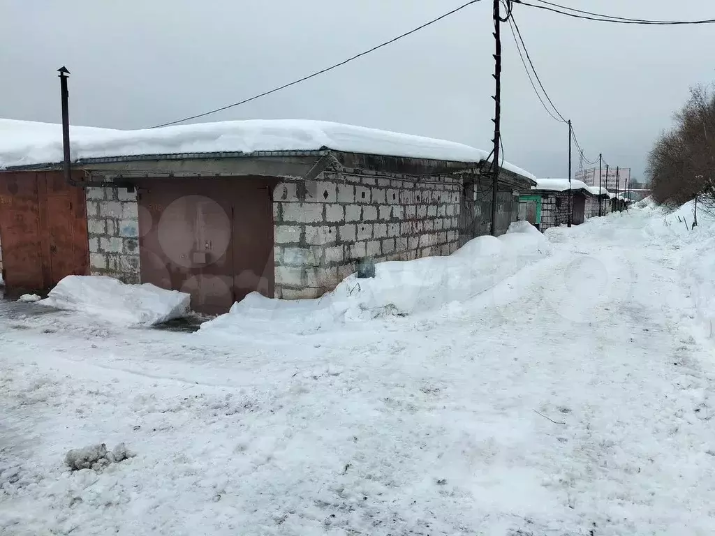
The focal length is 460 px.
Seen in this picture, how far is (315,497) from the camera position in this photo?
264 cm

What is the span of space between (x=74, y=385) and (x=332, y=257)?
11.9 feet

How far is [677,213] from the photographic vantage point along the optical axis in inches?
1088

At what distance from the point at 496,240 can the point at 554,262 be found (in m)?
2.14

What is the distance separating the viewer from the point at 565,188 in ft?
99.4

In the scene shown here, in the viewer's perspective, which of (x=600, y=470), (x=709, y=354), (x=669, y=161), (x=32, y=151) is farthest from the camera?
(x=669, y=161)

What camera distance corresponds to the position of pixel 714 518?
7.95 feet

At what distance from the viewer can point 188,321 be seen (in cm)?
710

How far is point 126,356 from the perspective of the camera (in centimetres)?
512

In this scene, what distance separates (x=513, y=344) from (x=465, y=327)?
0.83 m

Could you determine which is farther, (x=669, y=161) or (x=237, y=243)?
(x=669, y=161)

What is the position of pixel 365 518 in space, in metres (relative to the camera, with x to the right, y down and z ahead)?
(0.04, 1.36, 2.48)

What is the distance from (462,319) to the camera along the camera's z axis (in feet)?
21.4

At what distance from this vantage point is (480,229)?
13.6m

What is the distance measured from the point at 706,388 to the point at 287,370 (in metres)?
3.83

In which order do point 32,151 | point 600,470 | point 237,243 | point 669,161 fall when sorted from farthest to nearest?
point 669,161
point 32,151
point 237,243
point 600,470

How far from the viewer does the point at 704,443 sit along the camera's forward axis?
10.4 ft

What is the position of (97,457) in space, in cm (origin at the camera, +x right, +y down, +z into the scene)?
(-169, 123, 297)

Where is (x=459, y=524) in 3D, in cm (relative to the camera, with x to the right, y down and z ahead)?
(54, 136, 243)

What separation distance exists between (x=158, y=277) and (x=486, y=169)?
8214 millimetres

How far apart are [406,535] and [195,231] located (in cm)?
616

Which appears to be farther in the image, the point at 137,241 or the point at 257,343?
the point at 137,241

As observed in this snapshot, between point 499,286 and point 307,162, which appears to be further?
point 499,286
